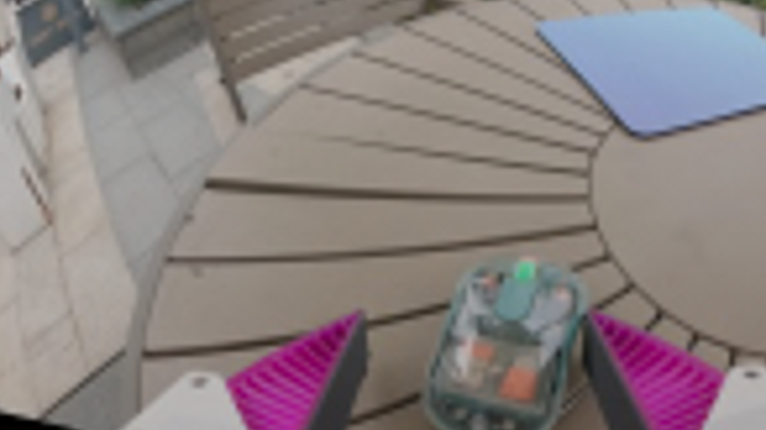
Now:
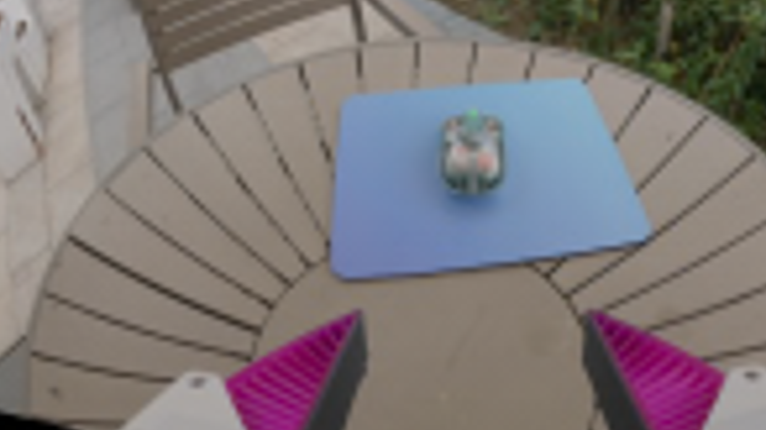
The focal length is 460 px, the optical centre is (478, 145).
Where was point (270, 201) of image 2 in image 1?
[512, 95]
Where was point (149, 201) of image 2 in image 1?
[337, 120]
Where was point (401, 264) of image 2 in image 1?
[684, 115]
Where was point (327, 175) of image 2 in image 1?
[559, 71]
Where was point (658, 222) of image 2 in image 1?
out of view
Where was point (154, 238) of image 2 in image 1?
[366, 149]
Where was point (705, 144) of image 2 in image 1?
out of view
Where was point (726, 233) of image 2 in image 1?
out of view
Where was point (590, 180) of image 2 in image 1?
out of view
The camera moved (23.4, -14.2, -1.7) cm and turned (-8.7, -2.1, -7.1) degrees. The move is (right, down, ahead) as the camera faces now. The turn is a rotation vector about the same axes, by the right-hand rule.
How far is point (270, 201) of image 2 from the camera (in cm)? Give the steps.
Match in image 1: (512, 95)
Lens distortion: too large to triangulate
Estimated depth ≈ 37.7 cm
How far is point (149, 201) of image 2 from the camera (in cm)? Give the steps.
Match in image 1: (337, 120)
Lens distortion: too large to triangulate
Estimated depth ≈ 36.6 cm
